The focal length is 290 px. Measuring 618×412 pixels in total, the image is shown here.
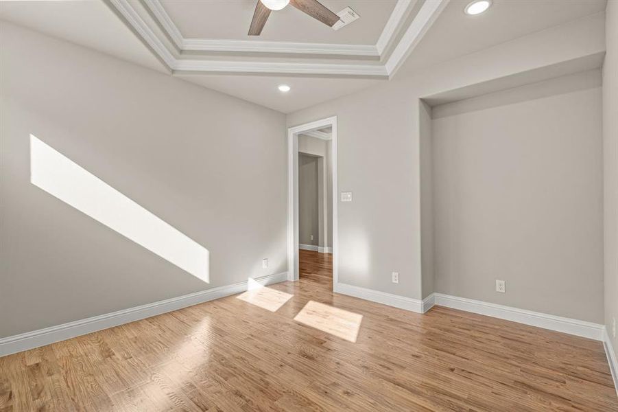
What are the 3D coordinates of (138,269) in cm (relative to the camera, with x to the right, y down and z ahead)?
(-177, 66, 302)

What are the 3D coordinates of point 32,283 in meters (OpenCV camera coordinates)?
(-2.29, 0.64, 2.40)

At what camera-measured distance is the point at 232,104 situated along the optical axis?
3.94 meters

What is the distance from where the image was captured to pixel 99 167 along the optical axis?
109 inches

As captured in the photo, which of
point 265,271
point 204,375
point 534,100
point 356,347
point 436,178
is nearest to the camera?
point 204,375

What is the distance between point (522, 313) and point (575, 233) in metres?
0.90

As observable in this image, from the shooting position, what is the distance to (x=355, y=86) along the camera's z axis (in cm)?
363

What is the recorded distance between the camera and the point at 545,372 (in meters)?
2.03

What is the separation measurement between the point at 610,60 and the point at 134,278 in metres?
4.40

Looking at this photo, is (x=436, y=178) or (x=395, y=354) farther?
(x=436, y=178)

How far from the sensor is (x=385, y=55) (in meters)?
3.13

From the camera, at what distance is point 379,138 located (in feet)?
11.7

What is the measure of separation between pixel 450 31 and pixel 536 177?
5.27ft

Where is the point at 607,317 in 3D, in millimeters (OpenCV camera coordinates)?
(2384, 891, 2318)

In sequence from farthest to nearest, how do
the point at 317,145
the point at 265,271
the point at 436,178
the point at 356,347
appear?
the point at 317,145 > the point at 265,271 > the point at 436,178 > the point at 356,347

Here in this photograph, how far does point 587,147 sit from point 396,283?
219cm

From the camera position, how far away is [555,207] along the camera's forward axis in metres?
2.72

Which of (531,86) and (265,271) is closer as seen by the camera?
(531,86)

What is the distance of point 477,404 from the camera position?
170cm

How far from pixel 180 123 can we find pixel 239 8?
4.86 ft

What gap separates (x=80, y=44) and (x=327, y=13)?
230 centimetres

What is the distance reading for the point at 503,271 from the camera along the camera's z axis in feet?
9.85
